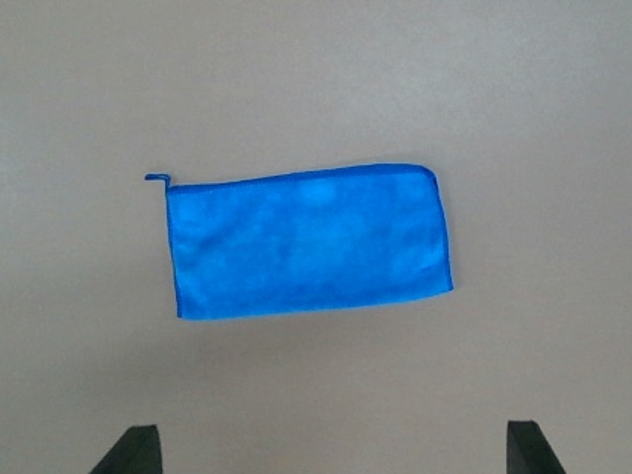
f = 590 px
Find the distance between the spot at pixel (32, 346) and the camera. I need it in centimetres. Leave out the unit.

68.2

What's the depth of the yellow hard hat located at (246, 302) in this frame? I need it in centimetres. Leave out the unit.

no yellow hard hat in this image

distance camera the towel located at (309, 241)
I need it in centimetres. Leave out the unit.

63.8

